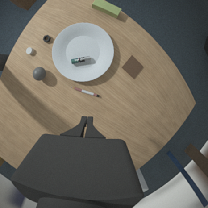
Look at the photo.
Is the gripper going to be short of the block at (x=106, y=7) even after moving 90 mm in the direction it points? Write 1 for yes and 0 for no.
1
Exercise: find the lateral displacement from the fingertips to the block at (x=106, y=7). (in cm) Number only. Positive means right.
+5.4
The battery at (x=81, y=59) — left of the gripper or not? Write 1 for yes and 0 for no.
1
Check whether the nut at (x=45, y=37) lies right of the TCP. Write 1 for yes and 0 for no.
0
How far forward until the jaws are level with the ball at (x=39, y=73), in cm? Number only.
15.7
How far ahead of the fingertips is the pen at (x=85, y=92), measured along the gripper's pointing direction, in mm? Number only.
204
